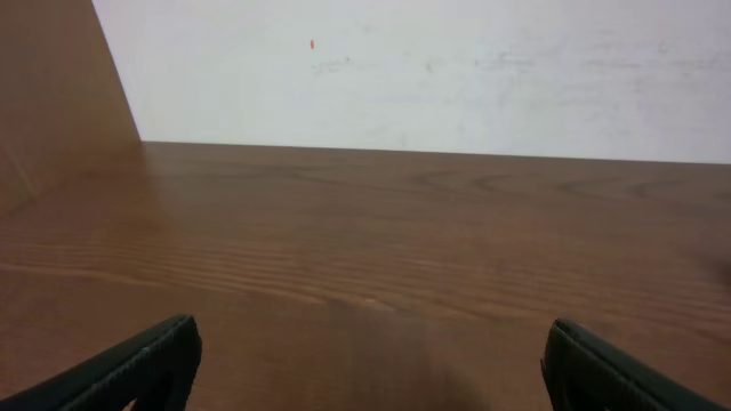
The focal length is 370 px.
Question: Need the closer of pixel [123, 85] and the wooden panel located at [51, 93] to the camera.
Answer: wooden panel located at [51, 93]

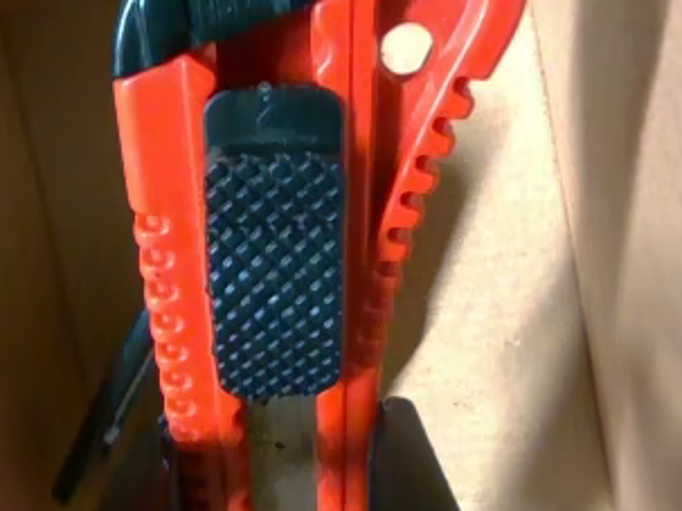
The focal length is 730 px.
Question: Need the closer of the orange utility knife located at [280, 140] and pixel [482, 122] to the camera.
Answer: orange utility knife located at [280, 140]

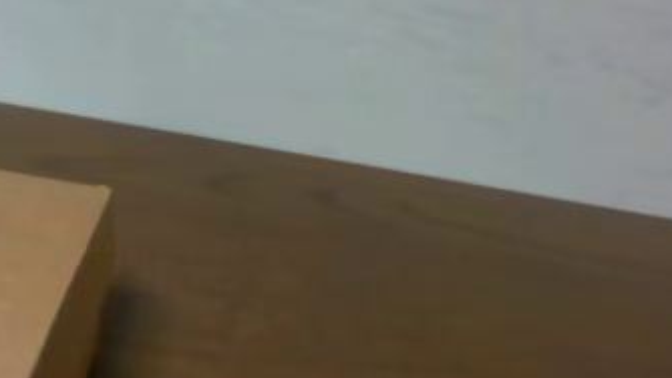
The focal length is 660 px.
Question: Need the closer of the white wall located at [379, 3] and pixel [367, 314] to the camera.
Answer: pixel [367, 314]

